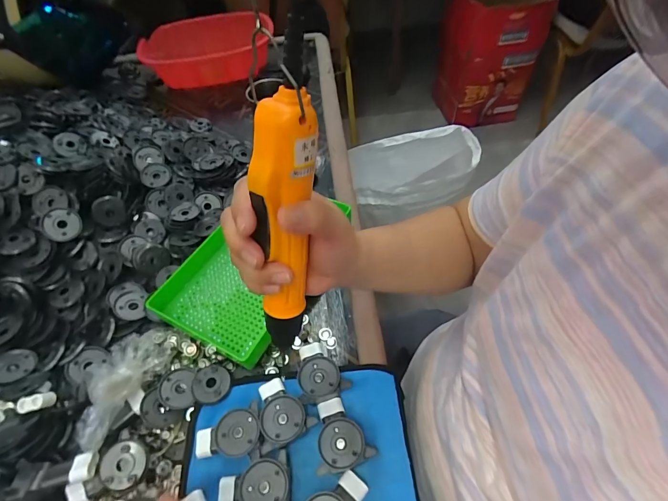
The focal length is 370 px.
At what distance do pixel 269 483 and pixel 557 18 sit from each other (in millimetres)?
2140

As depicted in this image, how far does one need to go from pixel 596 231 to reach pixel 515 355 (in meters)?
0.11

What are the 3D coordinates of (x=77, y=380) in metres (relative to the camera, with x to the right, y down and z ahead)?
(-0.278, 0.141, 0.399)

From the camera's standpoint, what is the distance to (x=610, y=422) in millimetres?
213

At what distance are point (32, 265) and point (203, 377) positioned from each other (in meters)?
0.25

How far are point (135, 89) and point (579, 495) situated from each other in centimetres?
96.5

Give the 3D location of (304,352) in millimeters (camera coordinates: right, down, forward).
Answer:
(-33, 114, 409)

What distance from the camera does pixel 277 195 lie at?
21.1 cm

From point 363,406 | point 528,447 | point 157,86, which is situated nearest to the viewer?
point 528,447

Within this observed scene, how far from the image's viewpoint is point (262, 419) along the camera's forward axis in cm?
35.5

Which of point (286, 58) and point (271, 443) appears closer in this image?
point (271, 443)

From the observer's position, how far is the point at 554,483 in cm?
23.9

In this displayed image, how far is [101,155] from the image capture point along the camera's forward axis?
0.53 m

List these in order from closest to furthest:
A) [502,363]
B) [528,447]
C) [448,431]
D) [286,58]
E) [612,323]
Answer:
[612,323]
[528,447]
[502,363]
[448,431]
[286,58]

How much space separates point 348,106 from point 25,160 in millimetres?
1992

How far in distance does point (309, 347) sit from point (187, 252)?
0.22 metres

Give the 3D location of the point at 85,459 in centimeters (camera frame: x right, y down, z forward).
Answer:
(-22.1, 18.6, 32.7)

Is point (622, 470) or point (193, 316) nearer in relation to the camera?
point (622, 470)

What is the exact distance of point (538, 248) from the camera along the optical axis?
281 mm

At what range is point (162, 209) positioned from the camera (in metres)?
0.54

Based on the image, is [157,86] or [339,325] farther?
[157,86]

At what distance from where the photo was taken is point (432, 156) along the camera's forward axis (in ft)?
2.83

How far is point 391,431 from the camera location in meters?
0.36
